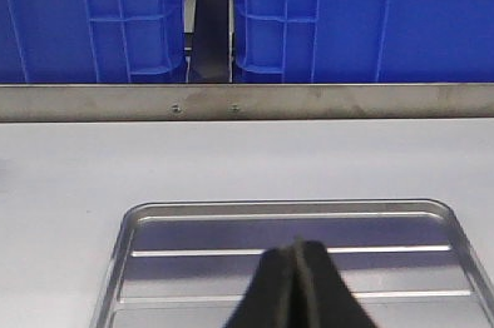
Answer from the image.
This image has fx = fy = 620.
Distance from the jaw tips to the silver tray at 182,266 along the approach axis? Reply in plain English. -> In the pointing direction, the distance still to close between the jaws and the silver tray at 182,266 is 245 millimetres.
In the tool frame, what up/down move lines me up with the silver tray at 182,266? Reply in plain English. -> The up/down move of the end effector in its own frame that lines it up with the silver tray at 182,266 is 157 millimetres down.
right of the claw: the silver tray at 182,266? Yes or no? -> No
